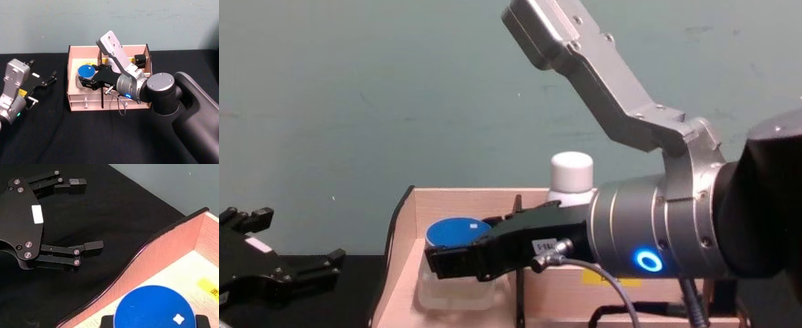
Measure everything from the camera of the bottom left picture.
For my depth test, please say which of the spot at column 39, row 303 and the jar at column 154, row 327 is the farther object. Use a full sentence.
In this photo, of the spot at column 39, row 303 and the jar at column 154, row 327, the more distant one is the spot at column 39, row 303.
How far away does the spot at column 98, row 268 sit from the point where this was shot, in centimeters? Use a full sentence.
From the viewpoint of this photo, the spot at column 98, row 268 is 39.0 centimetres away.
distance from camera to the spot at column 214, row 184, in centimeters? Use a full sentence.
The spot at column 214, row 184 is at a depth of 41.3 centimetres.
